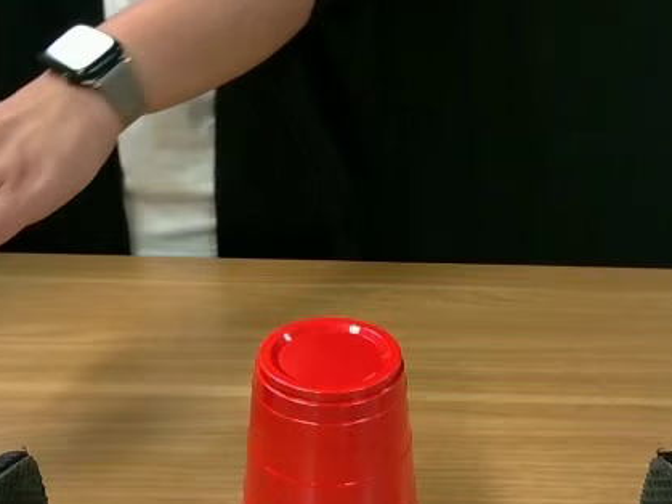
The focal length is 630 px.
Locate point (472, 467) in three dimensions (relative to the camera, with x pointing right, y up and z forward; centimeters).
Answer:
(8.0, -12.6, 36.1)

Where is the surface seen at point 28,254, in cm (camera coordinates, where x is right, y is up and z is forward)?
(-32.6, -0.3, 65.8)

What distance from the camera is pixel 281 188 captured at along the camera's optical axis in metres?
0.664

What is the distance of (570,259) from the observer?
828mm

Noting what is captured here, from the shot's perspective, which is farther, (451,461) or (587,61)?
(587,61)

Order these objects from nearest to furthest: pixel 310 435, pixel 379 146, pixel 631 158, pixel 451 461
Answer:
pixel 310 435 < pixel 451 461 < pixel 379 146 < pixel 631 158

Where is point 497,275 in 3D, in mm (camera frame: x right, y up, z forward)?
(159, -23, 610)

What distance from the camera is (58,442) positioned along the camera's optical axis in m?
0.381

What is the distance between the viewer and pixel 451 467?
361mm

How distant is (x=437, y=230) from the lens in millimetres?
791

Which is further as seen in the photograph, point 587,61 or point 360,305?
point 587,61

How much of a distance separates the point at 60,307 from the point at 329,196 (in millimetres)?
287

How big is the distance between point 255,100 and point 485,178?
1.019 ft

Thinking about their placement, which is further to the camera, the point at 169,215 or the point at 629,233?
the point at 629,233

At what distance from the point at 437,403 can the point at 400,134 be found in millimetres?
399

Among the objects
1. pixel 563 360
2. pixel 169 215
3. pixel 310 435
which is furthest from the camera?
pixel 169 215

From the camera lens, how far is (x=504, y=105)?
0.746m

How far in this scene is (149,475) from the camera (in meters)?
0.354

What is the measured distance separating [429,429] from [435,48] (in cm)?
47.0

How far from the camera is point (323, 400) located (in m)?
0.242

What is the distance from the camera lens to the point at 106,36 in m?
0.377

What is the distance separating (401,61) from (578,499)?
20.28 inches

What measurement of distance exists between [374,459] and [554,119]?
24.19 inches
